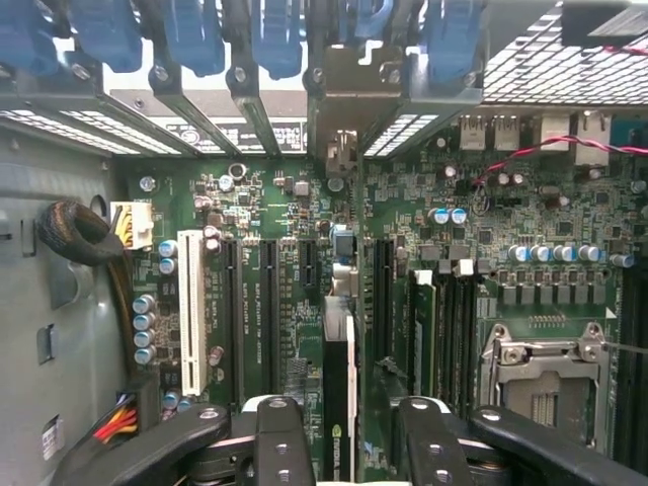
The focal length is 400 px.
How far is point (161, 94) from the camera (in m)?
0.106
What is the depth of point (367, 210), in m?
0.218
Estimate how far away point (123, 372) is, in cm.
21.5
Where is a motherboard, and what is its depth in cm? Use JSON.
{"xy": [390, 280], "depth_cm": 21.2}
